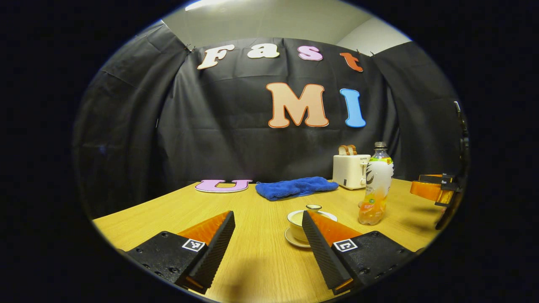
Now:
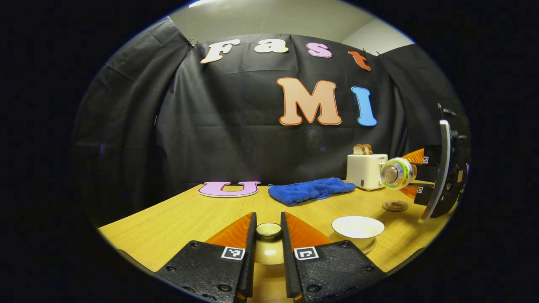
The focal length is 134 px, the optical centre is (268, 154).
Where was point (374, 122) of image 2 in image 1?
[362, 123]
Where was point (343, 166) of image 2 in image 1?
[330, 166]
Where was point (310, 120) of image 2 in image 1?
[297, 123]
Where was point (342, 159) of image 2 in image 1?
[329, 159]
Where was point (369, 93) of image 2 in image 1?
[359, 94]
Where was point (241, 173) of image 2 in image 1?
[236, 172]
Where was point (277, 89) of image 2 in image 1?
[267, 93]
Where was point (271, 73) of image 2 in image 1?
[262, 79]
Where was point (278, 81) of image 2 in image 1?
[267, 86]
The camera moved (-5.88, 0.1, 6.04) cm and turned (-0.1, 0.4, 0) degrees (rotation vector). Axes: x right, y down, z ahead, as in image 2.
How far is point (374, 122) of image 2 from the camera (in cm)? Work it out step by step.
Same point in image 1: (362, 123)
Lens distortion: too large to triangulate
Estimated depth: about 64.5 cm
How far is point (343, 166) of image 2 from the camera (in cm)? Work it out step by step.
Same point in image 1: (330, 166)
Lens distortion: too large to triangulate
Estimated depth: about 67.2 cm
